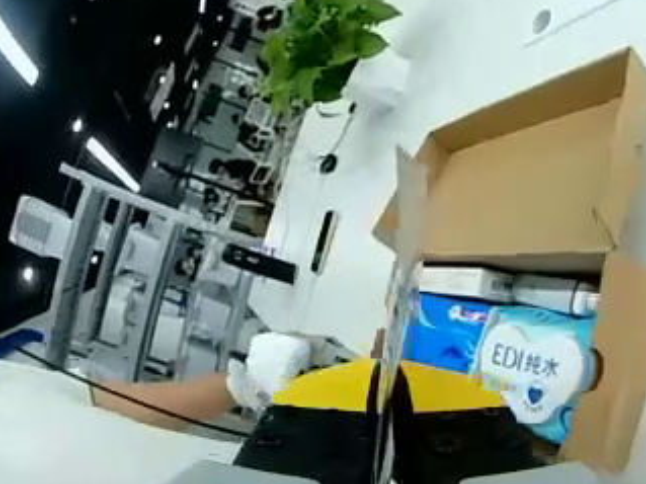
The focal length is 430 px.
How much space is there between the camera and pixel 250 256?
3.824 ft

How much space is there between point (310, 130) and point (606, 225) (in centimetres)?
159.2

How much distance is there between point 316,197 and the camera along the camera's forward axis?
1250mm

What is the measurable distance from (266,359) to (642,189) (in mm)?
377

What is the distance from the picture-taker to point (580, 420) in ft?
0.663

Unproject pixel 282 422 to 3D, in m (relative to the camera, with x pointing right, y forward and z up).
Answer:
(-0.009, 0.086, -0.039)

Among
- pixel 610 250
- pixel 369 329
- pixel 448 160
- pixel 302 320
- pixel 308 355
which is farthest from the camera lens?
pixel 302 320

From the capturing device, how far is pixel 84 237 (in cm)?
226.3

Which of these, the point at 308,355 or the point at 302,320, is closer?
the point at 308,355

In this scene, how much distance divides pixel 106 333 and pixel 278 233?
2.312 metres

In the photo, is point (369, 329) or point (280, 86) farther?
point (280, 86)

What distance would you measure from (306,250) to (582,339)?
3.114 feet

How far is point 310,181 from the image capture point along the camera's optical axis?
1.384 meters

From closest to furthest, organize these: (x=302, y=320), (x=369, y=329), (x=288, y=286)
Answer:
1. (x=369, y=329)
2. (x=302, y=320)
3. (x=288, y=286)

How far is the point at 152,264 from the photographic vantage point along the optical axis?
7.516 feet

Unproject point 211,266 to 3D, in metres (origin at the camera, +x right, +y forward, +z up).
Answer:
(-0.661, 2.486, -0.156)

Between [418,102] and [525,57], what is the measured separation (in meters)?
0.308

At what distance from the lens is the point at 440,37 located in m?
0.756

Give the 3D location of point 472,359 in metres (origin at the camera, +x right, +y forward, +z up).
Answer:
(0.128, 0.352, -0.107)

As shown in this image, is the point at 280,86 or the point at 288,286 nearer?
the point at 280,86

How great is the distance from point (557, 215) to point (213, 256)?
7.628 ft

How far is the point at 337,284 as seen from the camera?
0.878 meters

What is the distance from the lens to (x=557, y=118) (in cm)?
33.9
